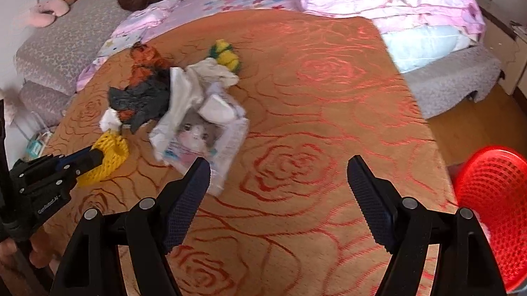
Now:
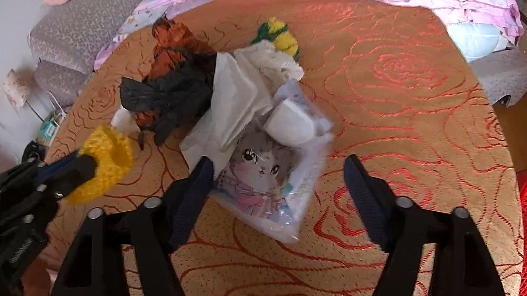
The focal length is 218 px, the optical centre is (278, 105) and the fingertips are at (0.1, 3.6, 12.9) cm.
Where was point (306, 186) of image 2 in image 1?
[229, 153]
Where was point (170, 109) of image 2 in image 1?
[141, 108]
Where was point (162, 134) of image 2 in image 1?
[135, 127]
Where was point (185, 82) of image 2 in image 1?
[151, 89]
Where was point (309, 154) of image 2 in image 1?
[229, 130]
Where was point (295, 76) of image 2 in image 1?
[230, 81]
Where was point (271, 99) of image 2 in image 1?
[203, 93]
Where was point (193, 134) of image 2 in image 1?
[157, 127]
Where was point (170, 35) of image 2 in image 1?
[144, 56]
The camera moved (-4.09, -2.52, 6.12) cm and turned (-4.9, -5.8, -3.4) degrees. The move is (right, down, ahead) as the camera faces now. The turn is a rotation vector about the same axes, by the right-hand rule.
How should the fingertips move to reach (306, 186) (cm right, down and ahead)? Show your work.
Same point in image 1: (229, 153)
Lens distortion: too large to triangulate
Depth by eye ~ 11.9 cm
Right of the camera ~ 1.6 cm
Down from the camera ~ 4.7 cm
From the fingertips = (right, down, depth) - fingertips = (1.6, 4.7, 11.9) - (0.1, 3.6, 12.9) = (1.5, 1.1, -1.0) cm
Between the fingers? yes
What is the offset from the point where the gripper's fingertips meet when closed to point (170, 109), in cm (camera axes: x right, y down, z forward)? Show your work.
Same point in image 1: (141, 108)
Lens distortion: too large to triangulate
Depth by eye ~ 13.9 cm
Right of the camera ~ -7.6 cm
Down from the camera ~ 0.3 cm
From the fingertips = (right, down, depth) - fingertips = (-7.6, 0.3, 13.9) - (0.1, 3.6, 12.9) = (-7.7, -3.3, 1.0) cm
Between the fingers? no
